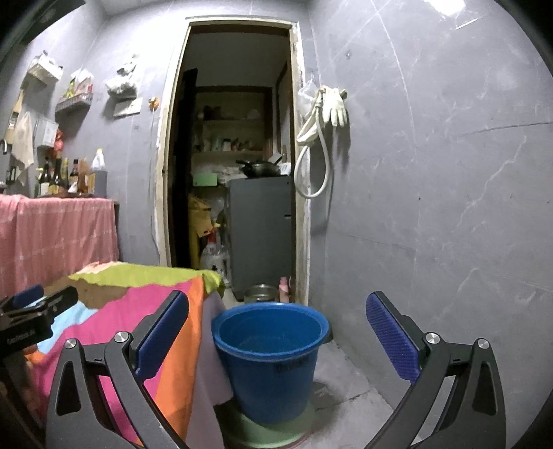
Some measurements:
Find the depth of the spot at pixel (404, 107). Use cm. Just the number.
46.9
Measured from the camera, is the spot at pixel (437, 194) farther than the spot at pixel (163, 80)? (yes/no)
no
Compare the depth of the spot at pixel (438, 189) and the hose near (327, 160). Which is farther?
hose near (327, 160)
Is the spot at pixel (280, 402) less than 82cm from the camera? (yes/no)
yes
